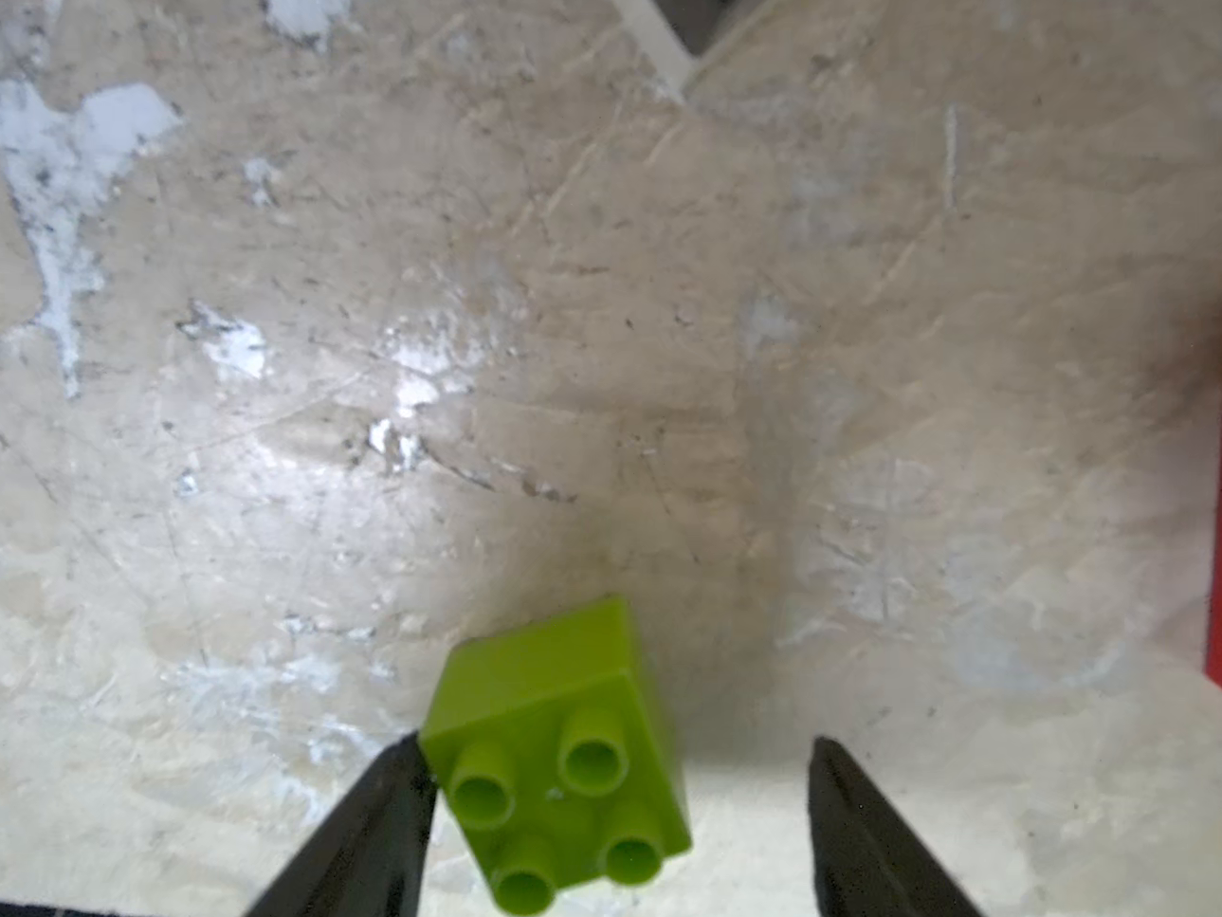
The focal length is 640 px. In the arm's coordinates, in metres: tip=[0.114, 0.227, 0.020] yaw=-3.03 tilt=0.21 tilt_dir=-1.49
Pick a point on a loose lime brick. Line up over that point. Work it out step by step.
Loose lime brick: pixel (558, 754)
Going straight down, the gripper lands at: (610, 780)
Error right in the image ~ -0.007 m
Error up in the image ~ 0.011 m
Image right, in the arm's axes = (cos(yaw), sin(yaw)) = (cos(-3.03), sin(-3.03)) = (-0.994, -0.111)
Image up, in the arm's axes = (-sin(yaw), cos(yaw)) = (0.111, -0.994)
Move = error right * image right + error up * image up = -0.007 * (-0.994, -0.111) + 0.011 * (0.111, -0.994) = (0.008, -0.010) m
Target = tip + move = (0.114, 0.227) + (0.008, -0.010) = (0.122, 0.217) m
Distance to move = sqrt(0.008**2 + (-0.010)**2) = 0.013 m
Already lined up (within 0.02 m)? 0.013 < 0.02, so yes
